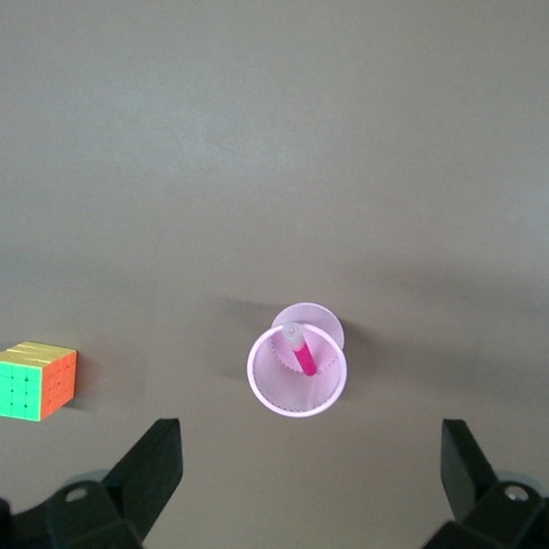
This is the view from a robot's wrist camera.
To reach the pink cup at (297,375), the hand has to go left.
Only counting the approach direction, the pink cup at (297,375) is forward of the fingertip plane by 0.318 meters.
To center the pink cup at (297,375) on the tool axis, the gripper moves 0.036 meters to the left and 0.072 meters down.
